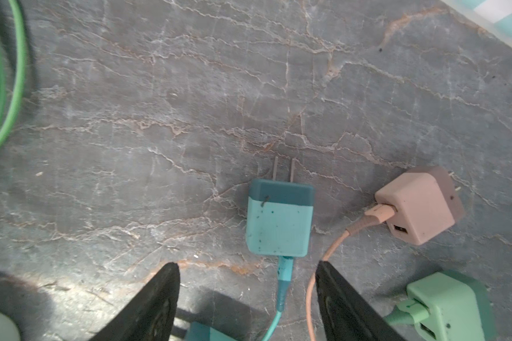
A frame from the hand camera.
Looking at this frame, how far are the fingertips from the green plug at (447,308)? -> Distance from the claw tips to the green plug at (447,308) is estimated at 15.8 cm.
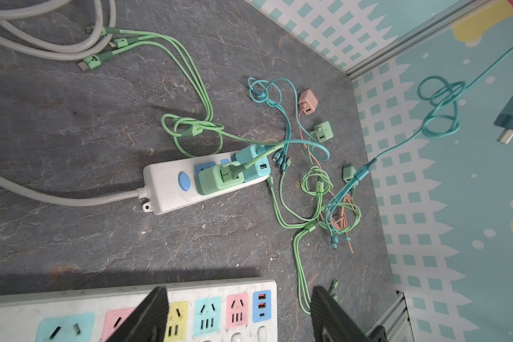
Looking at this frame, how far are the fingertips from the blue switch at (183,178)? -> Distance from the claw tips to the blue switch at (183,178) is estimated at 16.9 cm.
